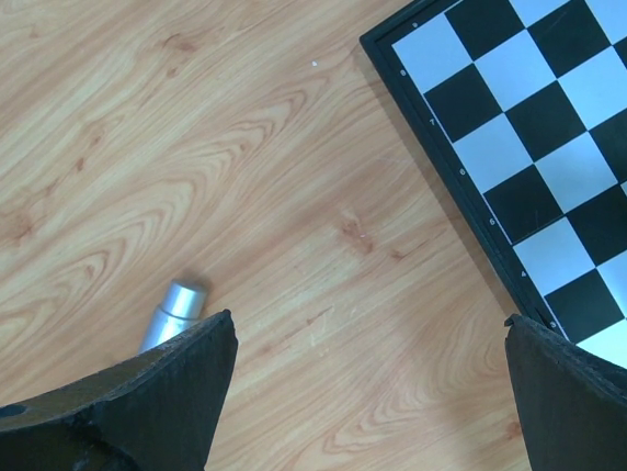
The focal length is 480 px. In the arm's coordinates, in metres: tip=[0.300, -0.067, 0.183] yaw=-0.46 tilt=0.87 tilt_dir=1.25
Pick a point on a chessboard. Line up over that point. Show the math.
Chessboard: at (619, 120)
Spot straight below the gripper: (412, 286)
Gap right in the image: about 0.122 m
Gap up in the image: about 0.101 m
Image right, in the arm's axes = (cos(yaw), sin(yaw)) = (cos(-0.46), sin(-0.46)) = (0.896, -0.444)
Image up, in the arm's axes = (-sin(yaw), cos(yaw)) = (0.444, 0.896)
Move = gap right * image right + gap up * image up = 0.122 * (0.896, -0.444) + 0.101 * (0.444, 0.896) = (0.154, 0.036) m
Goal = tip + move = (0.300, -0.067) + (0.154, 0.036) = (0.454, -0.031) m
Length of the move = sqrt(0.154^2 + 0.036^2) = 0.158 m
Lined up already (within 0.02 m)? 0.158 >= 0.02, so no
